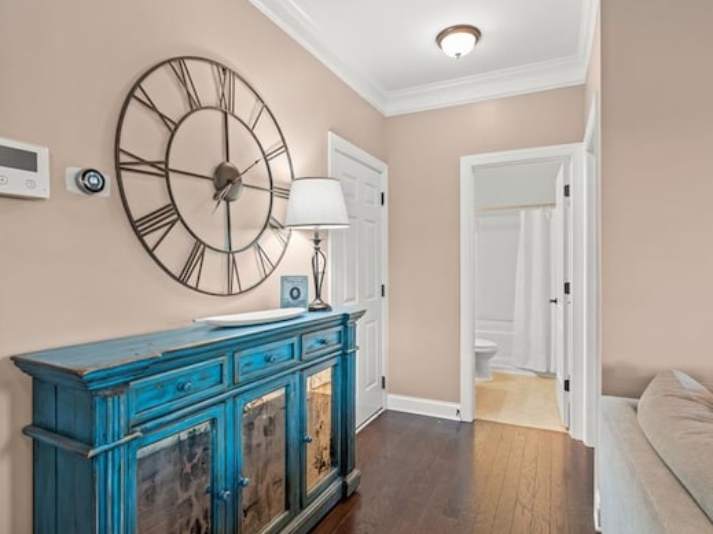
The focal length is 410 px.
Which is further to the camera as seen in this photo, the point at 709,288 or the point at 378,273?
the point at 378,273

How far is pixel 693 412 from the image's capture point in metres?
1.25

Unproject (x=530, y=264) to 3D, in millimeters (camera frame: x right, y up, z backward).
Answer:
(2047, 35, -4823)

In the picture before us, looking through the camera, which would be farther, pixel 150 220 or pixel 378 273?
pixel 378 273

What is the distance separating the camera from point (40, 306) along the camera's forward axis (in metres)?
1.25

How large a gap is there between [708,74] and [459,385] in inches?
97.8

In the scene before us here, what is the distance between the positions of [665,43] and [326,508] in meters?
2.63

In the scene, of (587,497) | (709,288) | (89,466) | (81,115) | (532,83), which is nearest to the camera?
(89,466)

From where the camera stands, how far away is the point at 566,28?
98.8 inches

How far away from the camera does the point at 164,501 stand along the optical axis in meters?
1.30

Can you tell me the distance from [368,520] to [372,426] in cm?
120

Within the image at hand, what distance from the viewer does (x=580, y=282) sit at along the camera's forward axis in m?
2.93

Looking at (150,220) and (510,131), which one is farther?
(510,131)

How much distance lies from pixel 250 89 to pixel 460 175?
6.15ft

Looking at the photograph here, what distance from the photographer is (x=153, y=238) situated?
1578 millimetres

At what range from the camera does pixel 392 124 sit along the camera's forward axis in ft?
11.8

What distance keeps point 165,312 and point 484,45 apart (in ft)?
8.33

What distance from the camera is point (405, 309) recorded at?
3.56m

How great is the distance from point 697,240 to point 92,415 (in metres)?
2.26

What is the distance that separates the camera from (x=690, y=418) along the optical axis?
1217 millimetres

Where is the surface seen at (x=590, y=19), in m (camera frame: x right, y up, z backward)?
(1.35, 1.43, -2.35)

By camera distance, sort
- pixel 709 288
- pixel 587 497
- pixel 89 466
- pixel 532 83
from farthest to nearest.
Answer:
pixel 532 83 → pixel 587 497 → pixel 709 288 → pixel 89 466

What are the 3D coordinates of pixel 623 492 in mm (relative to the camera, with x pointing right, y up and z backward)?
(781, -659, -1213)
